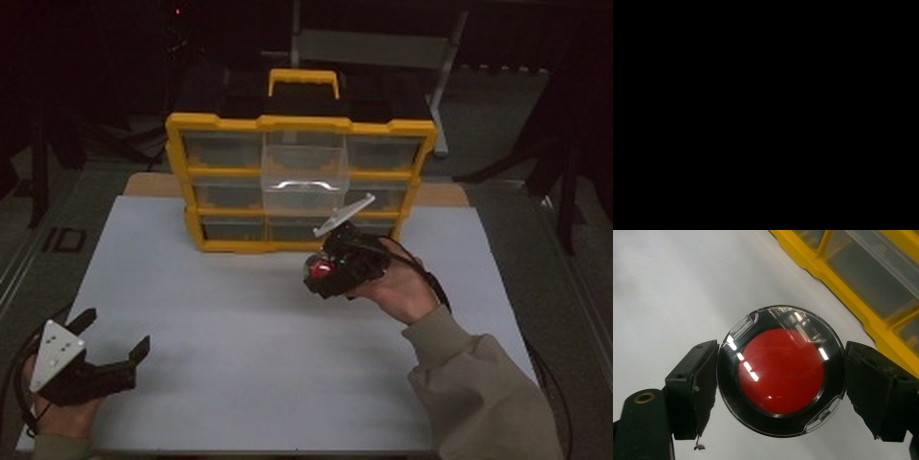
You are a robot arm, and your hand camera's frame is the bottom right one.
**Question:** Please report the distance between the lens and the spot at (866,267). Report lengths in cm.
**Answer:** Approx. 21.6 cm.

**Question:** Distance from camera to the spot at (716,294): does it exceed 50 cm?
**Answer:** No.

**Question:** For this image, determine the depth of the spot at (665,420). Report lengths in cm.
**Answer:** Approx. 5.5 cm.

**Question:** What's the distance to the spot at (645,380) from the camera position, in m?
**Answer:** Approx. 0.238 m.

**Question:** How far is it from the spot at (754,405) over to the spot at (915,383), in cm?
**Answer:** Approx. 5.8 cm.

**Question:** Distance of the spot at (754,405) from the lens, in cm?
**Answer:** Approx. 8.7 cm.

